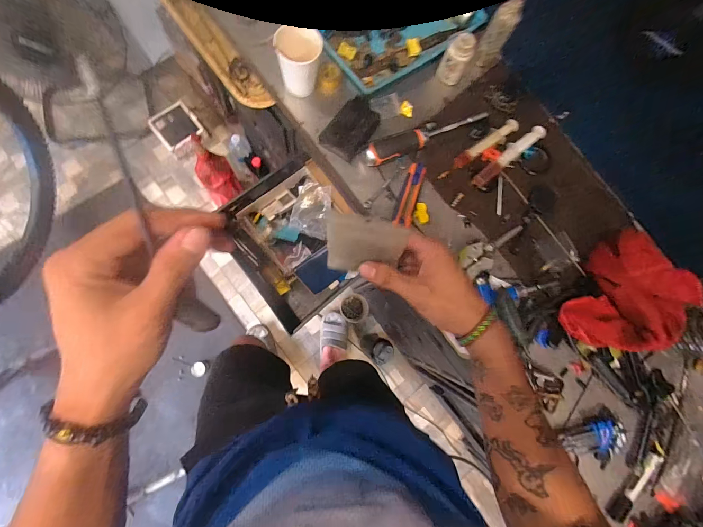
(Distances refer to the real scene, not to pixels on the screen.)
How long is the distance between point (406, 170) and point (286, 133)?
12.62 inches

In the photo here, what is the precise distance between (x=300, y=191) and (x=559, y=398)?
26.17 inches

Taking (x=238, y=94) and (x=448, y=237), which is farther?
(x=238, y=94)

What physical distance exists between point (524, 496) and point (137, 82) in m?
1.817

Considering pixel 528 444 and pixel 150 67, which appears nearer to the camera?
pixel 528 444

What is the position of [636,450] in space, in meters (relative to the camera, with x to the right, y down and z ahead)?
(0.490, 0.321, 0.548)

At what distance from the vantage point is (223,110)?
135.5 cm

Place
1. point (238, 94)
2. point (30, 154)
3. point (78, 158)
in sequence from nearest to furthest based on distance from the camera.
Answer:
point (238, 94) < point (30, 154) < point (78, 158)

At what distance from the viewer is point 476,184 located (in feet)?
1.883

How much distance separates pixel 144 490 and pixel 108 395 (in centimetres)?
142.8

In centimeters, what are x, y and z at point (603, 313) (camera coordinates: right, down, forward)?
(41.6, 8.3, 52.6)

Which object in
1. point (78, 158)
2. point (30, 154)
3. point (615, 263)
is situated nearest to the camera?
point (615, 263)

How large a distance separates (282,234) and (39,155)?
1.069 metres

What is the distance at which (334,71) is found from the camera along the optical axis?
57.1cm

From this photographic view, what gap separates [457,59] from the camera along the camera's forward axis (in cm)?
54.6

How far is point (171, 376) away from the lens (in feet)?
4.174

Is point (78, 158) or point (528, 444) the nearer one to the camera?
point (528, 444)

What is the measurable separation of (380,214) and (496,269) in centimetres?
23.5

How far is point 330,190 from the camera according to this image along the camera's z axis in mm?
747

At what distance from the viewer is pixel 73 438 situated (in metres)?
0.198

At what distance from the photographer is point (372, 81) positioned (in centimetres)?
57.4

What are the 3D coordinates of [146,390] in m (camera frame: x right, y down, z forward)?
(-0.774, 0.480, 1.200)

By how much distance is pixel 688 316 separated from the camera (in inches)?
20.64
